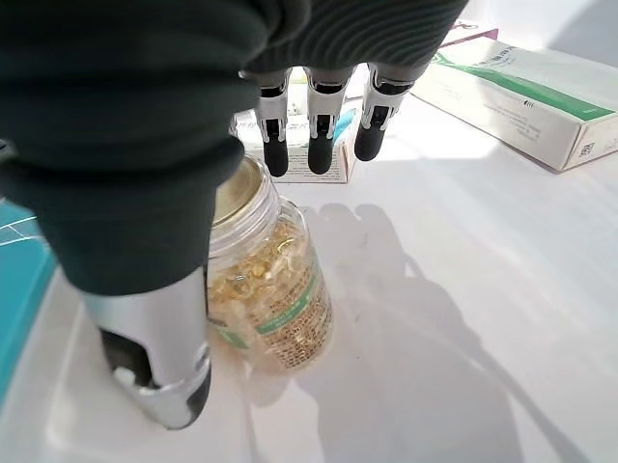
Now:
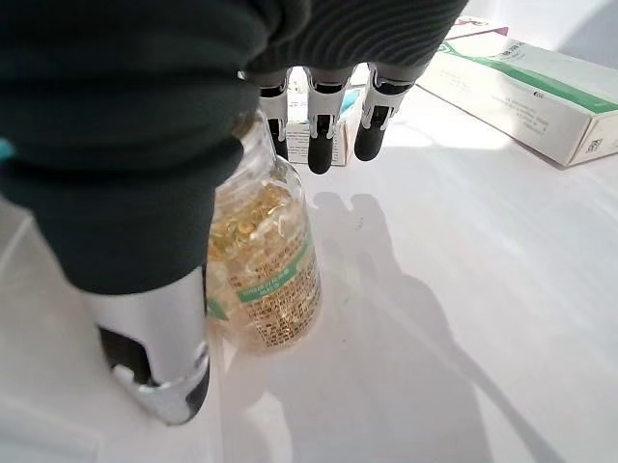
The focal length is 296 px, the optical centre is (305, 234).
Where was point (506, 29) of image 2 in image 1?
[496, 31]
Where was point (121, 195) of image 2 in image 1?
on the gripper
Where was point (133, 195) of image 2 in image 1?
on the gripper
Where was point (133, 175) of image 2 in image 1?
on the gripper
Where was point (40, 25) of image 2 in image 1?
on the gripper
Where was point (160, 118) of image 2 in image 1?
on the gripper
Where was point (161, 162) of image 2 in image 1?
on the gripper
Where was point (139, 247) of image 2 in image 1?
on the gripper
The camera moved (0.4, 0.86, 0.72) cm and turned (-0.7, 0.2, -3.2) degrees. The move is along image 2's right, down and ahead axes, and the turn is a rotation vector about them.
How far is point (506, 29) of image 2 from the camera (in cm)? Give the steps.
In image 1: (496, 31)
Lens distortion: small
Corrected for the turn = (496, 31) rotated by (0.7, -0.2, 3.2) degrees = (507, 37)
Disparity in y = 37 − 29 = 8 px, too small to triangulate
Depth by eye ≈ 35.2 cm
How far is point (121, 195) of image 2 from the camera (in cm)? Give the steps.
In image 1: it moves with the camera, so can't triangulate
Depth by eye ≈ 4.9 cm
